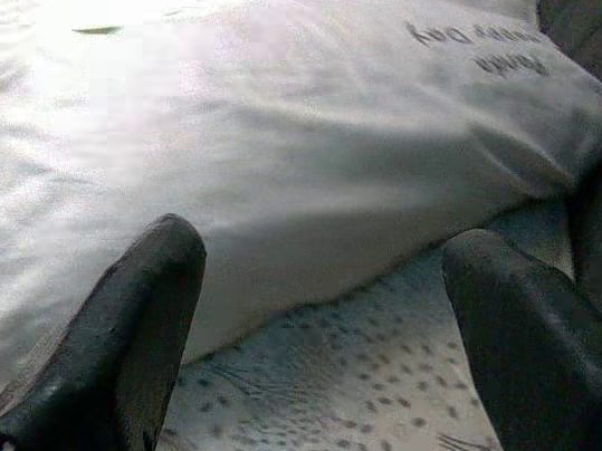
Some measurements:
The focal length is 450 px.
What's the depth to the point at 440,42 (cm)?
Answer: 37.5
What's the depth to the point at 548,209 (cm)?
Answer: 48.5
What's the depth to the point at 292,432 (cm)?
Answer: 29.0
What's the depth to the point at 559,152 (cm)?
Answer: 41.1
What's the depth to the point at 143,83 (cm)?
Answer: 28.8
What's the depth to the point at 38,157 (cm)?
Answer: 25.9
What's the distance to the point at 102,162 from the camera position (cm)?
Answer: 24.8
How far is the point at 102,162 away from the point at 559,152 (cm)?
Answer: 37.8
